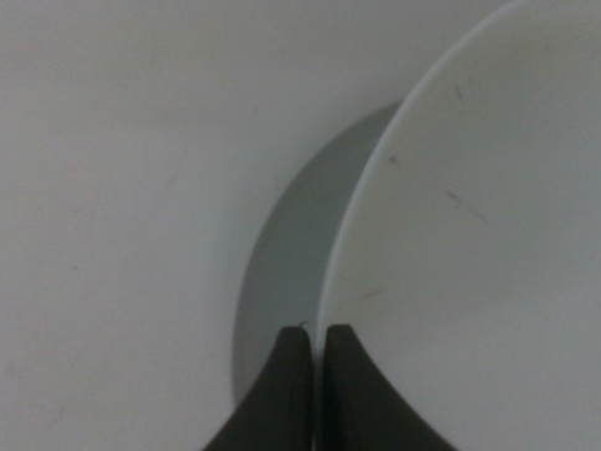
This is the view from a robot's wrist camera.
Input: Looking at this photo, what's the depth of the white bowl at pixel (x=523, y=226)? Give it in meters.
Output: 0.157 m
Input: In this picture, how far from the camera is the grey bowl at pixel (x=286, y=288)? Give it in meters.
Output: 0.199 m
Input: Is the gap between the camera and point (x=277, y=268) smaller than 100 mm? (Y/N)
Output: N
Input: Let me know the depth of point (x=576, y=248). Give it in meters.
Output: 0.162 m
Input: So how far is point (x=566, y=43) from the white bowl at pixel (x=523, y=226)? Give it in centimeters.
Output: 5.1 cm
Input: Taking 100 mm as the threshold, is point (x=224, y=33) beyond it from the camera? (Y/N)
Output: Y
